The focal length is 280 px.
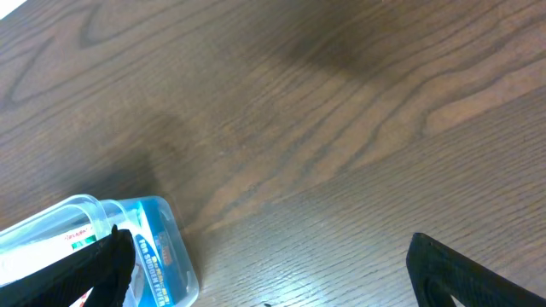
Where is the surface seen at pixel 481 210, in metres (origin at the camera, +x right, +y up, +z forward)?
(0.169, -0.046, 0.219)

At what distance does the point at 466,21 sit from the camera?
22.5 cm

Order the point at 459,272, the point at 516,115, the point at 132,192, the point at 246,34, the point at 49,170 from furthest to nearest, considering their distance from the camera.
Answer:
1. the point at 49,170
2. the point at 132,192
3. the point at 246,34
4. the point at 516,115
5. the point at 459,272

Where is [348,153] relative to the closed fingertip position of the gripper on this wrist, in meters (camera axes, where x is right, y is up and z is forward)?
(0.069, 0.033, 0.149)

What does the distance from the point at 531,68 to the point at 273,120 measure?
0.209 meters

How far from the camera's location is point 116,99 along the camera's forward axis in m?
0.303

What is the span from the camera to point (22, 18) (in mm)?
338

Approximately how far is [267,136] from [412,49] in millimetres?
146

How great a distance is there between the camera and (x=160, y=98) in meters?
0.290

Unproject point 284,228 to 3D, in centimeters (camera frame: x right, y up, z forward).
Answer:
(1.3, -7.0, 25.6)

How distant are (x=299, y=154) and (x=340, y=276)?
11.4 centimetres

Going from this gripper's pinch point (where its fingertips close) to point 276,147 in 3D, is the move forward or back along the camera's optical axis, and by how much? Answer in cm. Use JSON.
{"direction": "forward", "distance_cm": 16.4}

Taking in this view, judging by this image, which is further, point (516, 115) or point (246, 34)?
point (246, 34)

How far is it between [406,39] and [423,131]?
0.263 ft

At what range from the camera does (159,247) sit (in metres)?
0.247

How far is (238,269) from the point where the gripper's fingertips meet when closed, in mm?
190

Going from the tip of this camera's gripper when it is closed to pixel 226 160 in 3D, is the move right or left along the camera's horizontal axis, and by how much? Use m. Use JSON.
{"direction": "left", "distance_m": 0.043}

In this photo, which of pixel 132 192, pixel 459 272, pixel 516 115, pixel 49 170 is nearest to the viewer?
pixel 459 272

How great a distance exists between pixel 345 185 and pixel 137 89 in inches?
9.33

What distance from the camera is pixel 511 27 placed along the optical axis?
0.217 metres

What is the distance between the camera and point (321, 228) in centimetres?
24.8

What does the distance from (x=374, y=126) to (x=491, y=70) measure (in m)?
0.100

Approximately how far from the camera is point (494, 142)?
0.715 feet

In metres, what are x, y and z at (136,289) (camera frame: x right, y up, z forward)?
(-0.115, -0.118, 0.235)

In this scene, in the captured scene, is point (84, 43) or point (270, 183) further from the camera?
point (84, 43)

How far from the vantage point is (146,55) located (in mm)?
296
